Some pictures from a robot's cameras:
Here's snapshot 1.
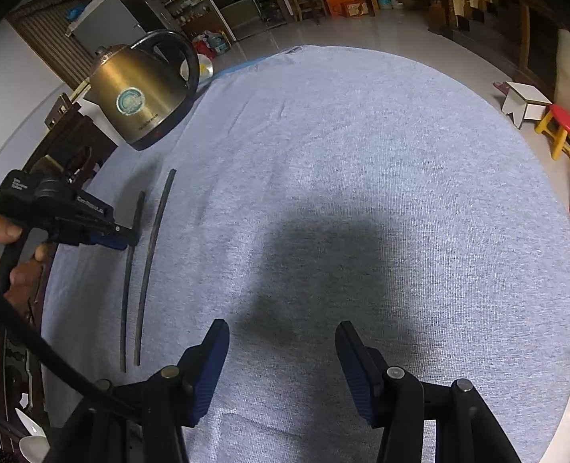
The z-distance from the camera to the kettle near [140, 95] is thirty-two centimetres.
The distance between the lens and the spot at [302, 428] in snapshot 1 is eleven centimetres.
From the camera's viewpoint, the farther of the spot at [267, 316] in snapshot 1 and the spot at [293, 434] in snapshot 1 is the spot at [267, 316] in snapshot 1.
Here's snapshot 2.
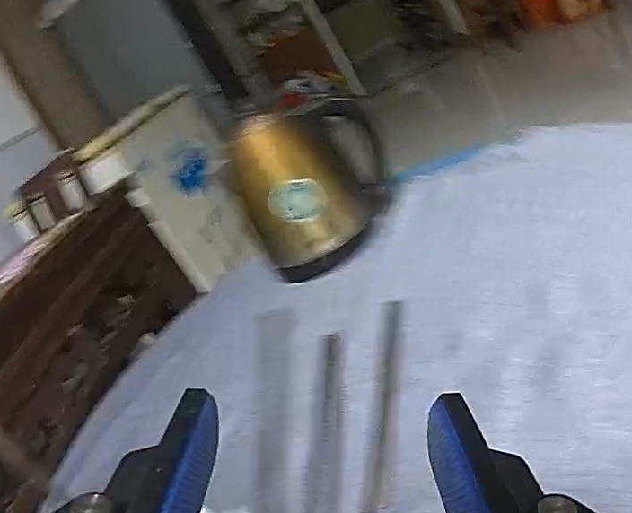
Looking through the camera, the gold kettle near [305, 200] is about sixty-six centimetres away.
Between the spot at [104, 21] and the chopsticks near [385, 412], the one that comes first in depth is the chopsticks near [385, 412].
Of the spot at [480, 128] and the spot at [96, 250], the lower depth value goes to the spot at [96, 250].
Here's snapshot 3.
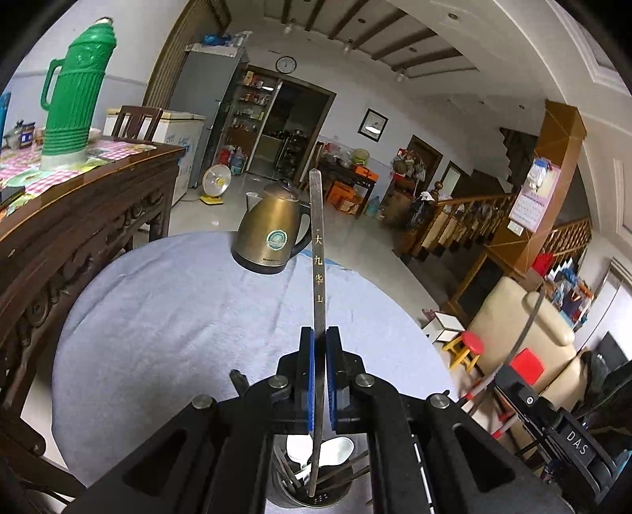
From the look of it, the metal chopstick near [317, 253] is eleven centimetres from the camera.
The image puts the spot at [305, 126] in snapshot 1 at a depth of twenty-five centimetres.
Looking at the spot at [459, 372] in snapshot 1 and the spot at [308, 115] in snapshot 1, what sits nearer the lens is the spot at [459, 372] in snapshot 1.
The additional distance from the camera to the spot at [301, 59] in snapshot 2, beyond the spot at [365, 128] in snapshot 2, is three hundred seventy centimetres.
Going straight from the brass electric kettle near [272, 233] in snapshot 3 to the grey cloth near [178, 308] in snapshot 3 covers twenty-eight centimetres.
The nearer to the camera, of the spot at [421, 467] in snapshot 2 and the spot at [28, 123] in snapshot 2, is the spot at [421, 467] in snapshot 2.
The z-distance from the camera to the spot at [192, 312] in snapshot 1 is eighteen centimetres.
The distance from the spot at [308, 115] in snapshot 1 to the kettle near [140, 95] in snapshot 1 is twenty-nine centimetres.
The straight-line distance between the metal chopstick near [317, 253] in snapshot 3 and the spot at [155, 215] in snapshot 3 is seventy-seven centimetres.
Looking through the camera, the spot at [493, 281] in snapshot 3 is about one hundred ninety centimetres away.
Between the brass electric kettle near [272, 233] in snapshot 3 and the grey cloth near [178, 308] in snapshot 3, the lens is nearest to the grey cloth.
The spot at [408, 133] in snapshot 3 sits four hundred two centimetres from the camera.
